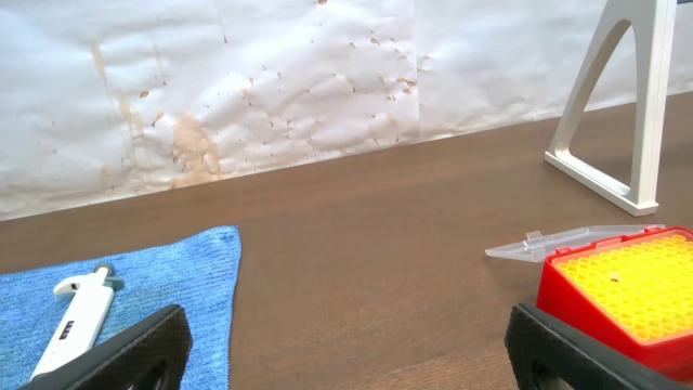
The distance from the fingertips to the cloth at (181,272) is 13.6 inches.
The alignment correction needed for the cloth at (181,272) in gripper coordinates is 7.5 inches to the left and 6.9 inches down.
